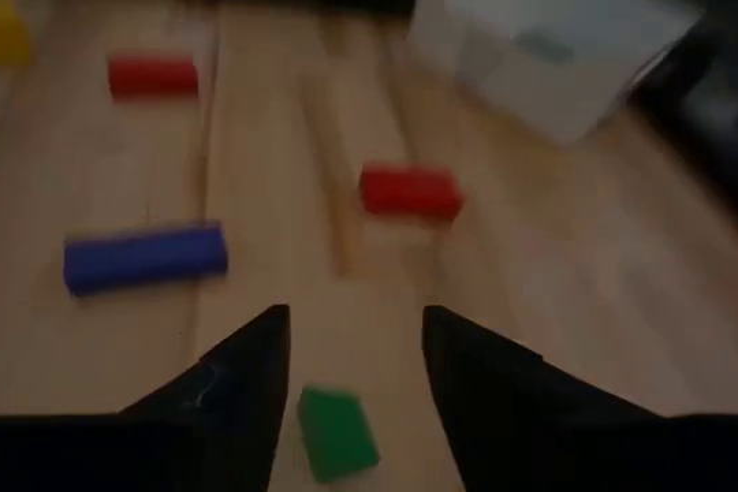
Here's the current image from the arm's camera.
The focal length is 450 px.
Q: The red bar at (409,189) length?
[A] 10.0cm
[B] 6.6cm
A: B
Q: is the red bar at (409,189) thinner than 7.8cm across
[A] No
[B] Yes
A: B
Q: Distance from the yellow block at (0,34) to the blue bar at (145,257)?
[A] 22.8cm
[B] 14.4cm
A: A
Q: depth check: the small green block at (334,431) vs the blue bar at (145,257), which is farther
[A] the blue bar
[B] the small green block
A: A
